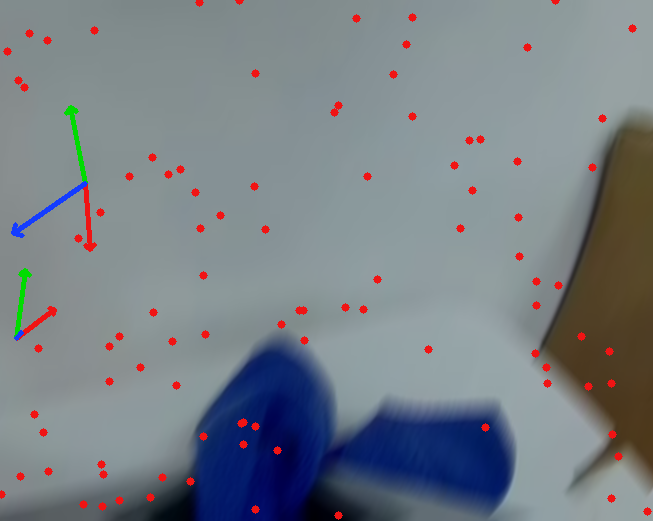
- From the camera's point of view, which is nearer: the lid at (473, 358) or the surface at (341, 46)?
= lid at (473, 358)
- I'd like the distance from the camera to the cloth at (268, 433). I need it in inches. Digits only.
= 3.4
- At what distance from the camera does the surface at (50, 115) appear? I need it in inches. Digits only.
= 7.0
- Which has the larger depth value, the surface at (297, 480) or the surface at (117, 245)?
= surface at (117, 245)
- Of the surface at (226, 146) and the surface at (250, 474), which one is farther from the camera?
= surface at (226, 146)
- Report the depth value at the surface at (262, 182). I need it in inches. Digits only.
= 10.4
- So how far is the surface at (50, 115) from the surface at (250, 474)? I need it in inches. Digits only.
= 11.9
